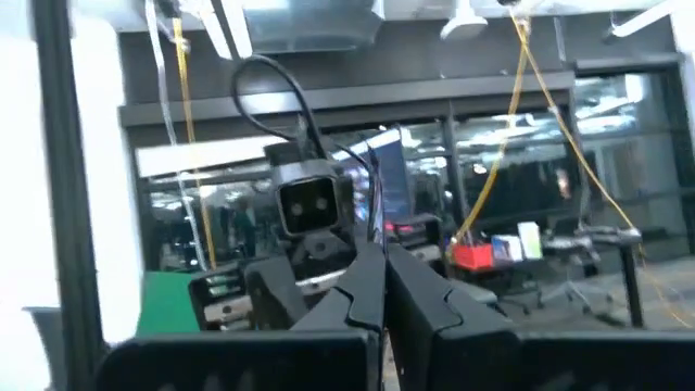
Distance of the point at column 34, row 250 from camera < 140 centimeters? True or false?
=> False.
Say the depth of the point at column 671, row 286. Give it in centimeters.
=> About 342 centimeters.
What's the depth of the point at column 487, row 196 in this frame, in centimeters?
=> About 366 centimeters.
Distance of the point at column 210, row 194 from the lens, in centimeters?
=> About 350 centimeters.
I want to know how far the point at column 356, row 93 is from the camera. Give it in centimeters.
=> About 354 centimeters.
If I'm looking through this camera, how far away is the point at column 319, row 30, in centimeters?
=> About 302 centimeters.
